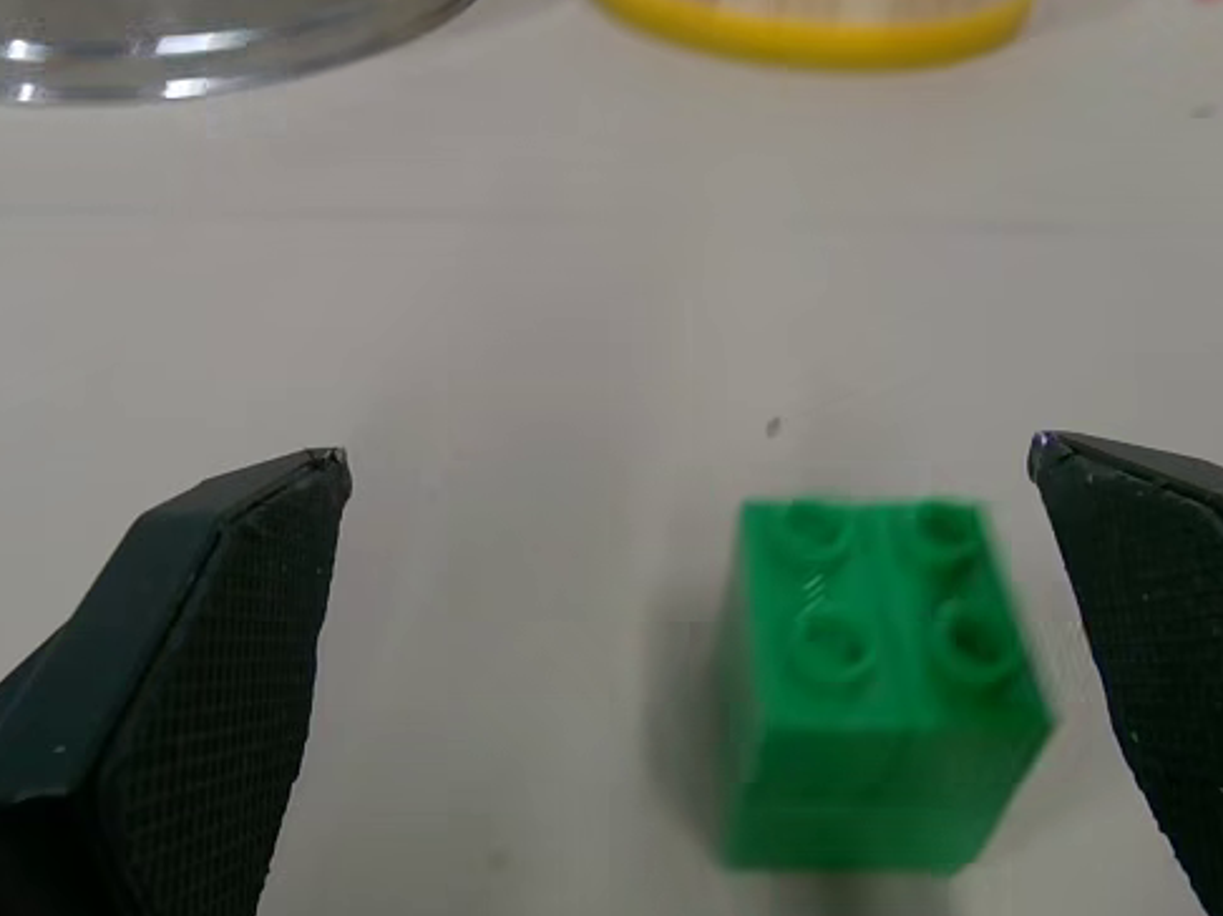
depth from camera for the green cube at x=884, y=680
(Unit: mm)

The depth is 105 millimeters.

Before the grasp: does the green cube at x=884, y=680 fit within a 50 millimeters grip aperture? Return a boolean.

true

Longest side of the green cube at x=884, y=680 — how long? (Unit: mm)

My estimate is 48 millimeters.

